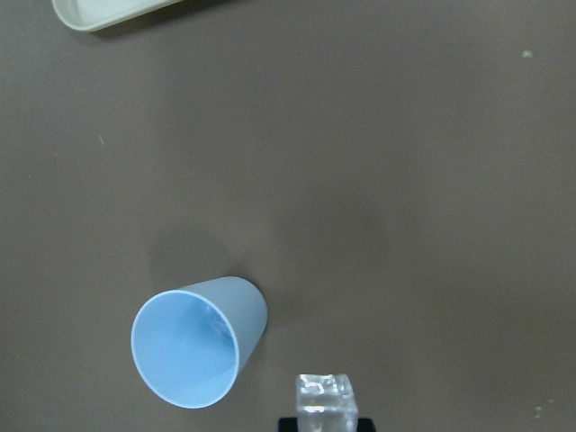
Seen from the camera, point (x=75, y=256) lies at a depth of 15.1in.
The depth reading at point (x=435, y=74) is 11.1in.
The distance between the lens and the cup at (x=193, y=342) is 12.6in.
